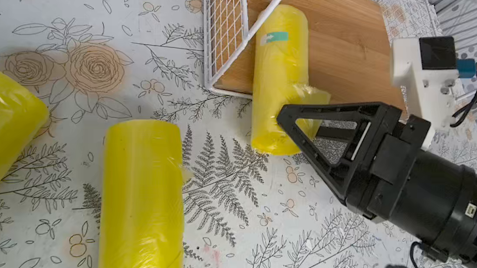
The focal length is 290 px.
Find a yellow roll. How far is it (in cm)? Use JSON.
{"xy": [141, 228], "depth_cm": 17.6}
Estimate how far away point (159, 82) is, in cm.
25.8
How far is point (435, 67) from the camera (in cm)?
22.5
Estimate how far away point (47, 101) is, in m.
0.209
